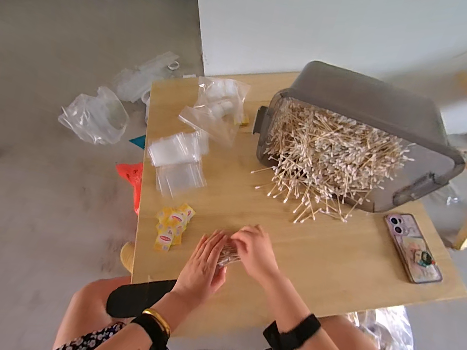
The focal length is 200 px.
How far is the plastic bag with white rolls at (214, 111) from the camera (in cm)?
66.7
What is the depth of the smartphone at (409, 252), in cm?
49.9
